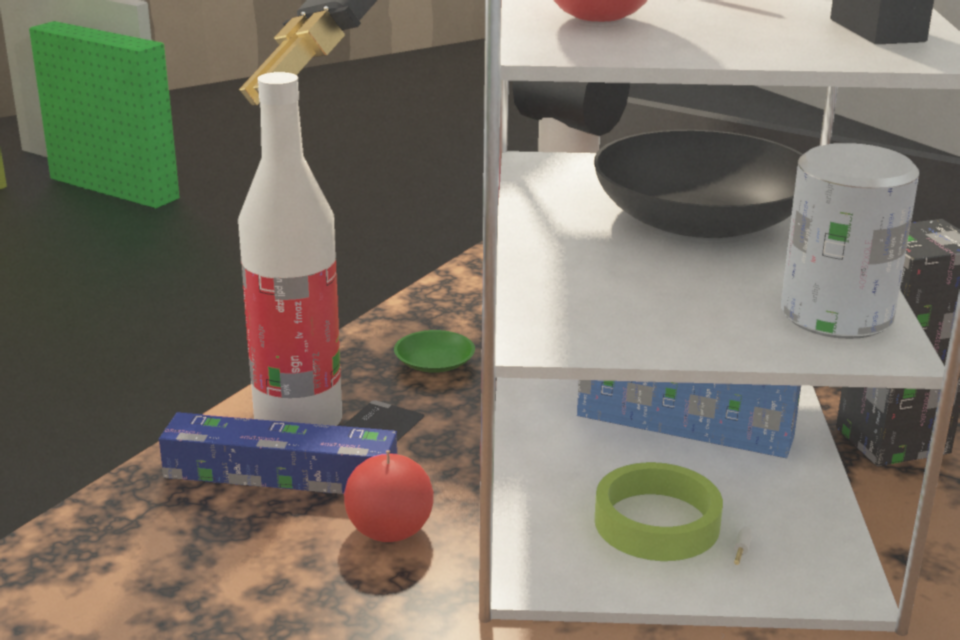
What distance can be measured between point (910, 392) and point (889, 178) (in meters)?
0.30

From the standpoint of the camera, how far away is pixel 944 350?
1045mm

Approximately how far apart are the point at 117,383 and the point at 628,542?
1.85 m

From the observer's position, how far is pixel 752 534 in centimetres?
98.0

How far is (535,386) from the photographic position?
1.18 m

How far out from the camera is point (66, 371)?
2650mm

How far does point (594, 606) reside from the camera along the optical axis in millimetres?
904

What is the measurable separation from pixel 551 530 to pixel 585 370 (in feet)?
0.69

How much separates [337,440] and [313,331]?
0.10 m

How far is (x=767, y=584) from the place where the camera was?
927 millimetres

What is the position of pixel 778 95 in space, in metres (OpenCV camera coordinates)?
(0.995, -0.748, 4.385)

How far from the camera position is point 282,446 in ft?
3.38

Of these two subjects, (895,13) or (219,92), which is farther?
(219,92)

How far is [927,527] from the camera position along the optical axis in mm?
853

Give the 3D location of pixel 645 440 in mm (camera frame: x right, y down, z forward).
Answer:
(138, 100, 1097)

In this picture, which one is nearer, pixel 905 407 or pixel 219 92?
pixel 905 407
